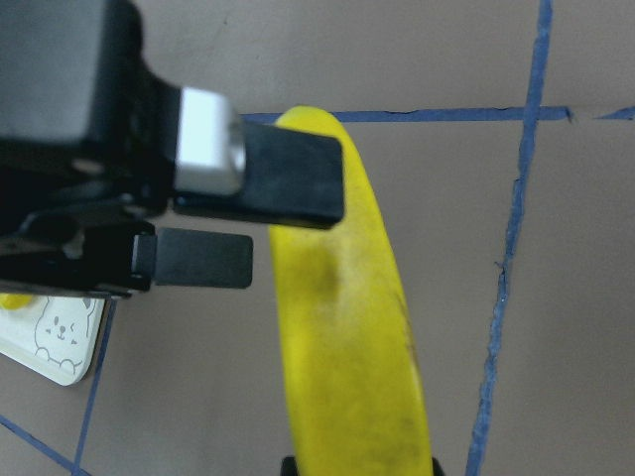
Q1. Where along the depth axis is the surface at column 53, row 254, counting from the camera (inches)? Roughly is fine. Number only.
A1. 6

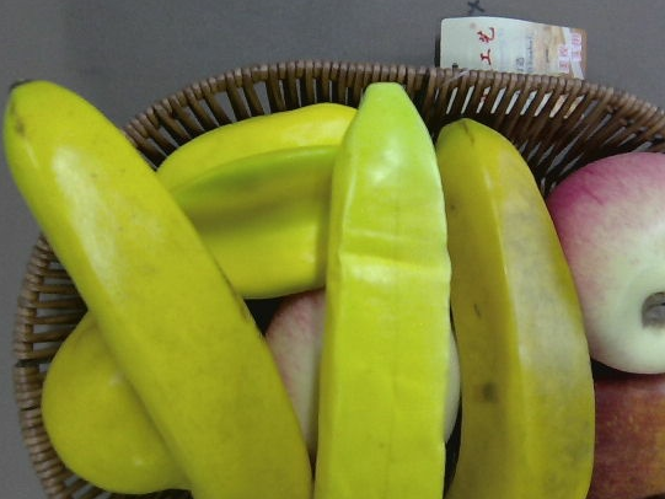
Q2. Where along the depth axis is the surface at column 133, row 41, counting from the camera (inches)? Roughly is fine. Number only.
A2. 10

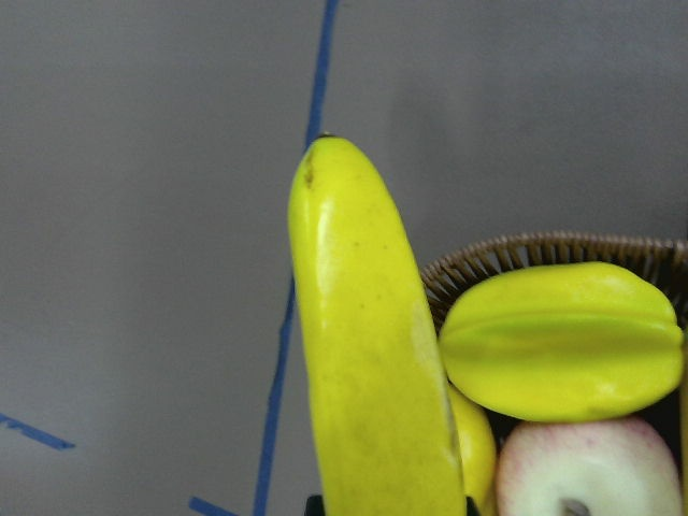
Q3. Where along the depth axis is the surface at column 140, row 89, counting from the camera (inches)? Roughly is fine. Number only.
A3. 16

